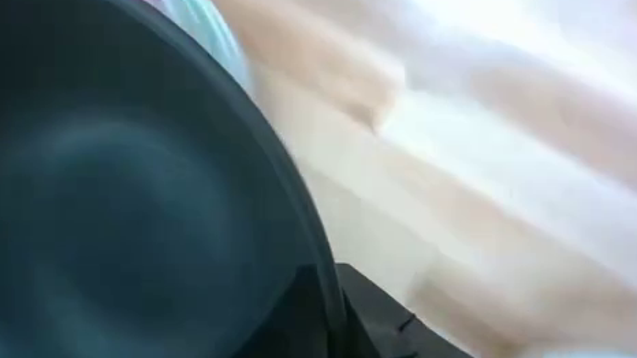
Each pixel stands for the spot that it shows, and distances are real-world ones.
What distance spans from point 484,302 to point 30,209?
0.260m

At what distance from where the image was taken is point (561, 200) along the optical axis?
27.5 centimetres

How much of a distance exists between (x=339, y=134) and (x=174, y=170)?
180mm

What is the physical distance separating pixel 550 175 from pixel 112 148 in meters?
0.245

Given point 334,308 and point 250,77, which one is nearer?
point 334,308

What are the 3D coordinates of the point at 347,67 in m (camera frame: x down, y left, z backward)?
(-0.074, -0.019, -0.304)

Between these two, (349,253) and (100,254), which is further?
(349,253)

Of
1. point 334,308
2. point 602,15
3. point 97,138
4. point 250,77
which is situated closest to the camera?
point 334,308

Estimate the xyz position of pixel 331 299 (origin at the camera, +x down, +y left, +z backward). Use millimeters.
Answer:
(23, -2, -85)

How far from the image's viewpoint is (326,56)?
307 mm

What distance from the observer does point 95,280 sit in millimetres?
145

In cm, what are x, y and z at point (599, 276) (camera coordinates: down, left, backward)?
(5.8, -16.4, -27.2)

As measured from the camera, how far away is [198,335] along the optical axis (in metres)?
0.143

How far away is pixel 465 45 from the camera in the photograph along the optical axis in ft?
0.933

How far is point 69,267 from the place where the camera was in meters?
0.145

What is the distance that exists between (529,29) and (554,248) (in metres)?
0.130

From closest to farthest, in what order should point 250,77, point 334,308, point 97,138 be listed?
point 334,308 < point 97,138 < point 250,77

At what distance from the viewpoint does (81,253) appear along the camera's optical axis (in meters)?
0.145

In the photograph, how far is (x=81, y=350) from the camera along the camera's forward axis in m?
0.145

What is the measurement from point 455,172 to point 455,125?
0.098 feet

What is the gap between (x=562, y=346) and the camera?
0.915 ft

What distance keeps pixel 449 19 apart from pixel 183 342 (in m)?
0.243

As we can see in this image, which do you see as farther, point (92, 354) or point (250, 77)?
point (250, 77)
